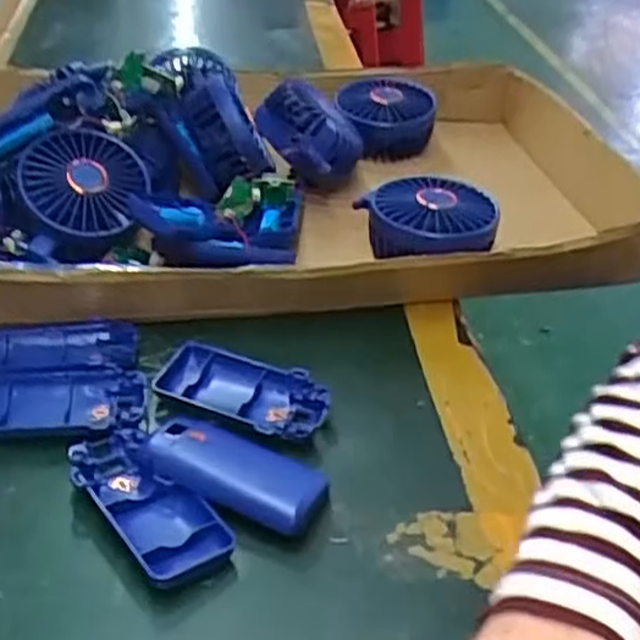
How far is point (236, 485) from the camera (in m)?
0.400
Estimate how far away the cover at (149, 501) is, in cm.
39.5
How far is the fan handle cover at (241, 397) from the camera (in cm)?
46.3
